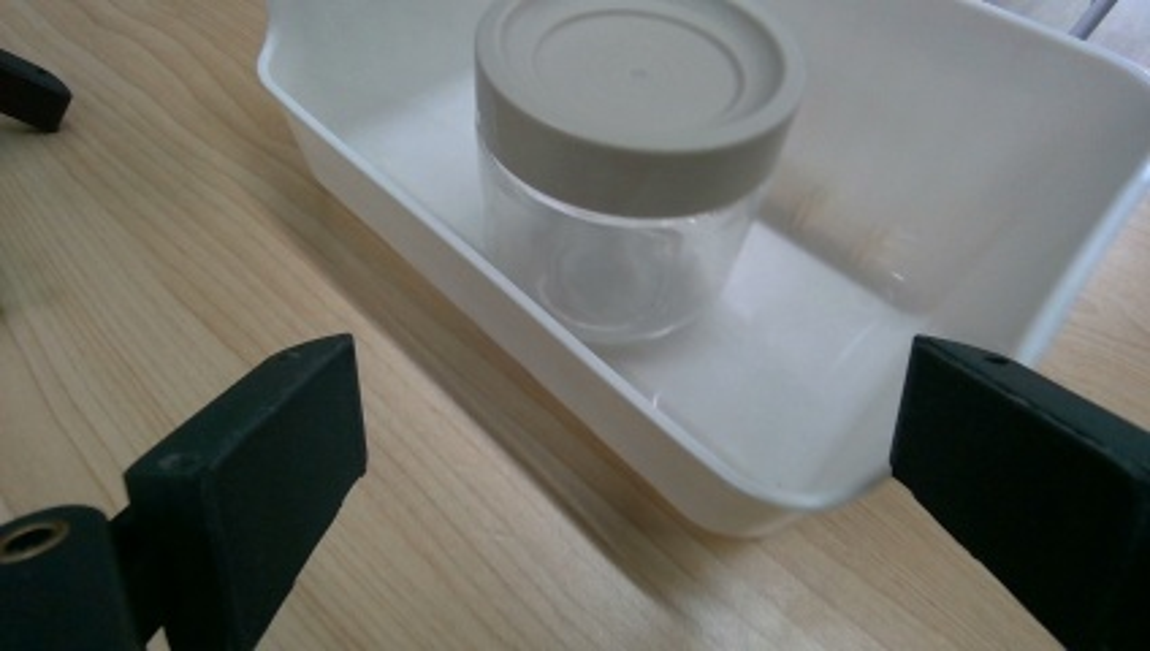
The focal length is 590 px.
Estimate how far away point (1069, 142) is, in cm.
16.5
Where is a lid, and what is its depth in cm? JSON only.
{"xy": [636, 90], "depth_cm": 14.1}
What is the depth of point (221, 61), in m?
0.279
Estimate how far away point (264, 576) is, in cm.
6.7
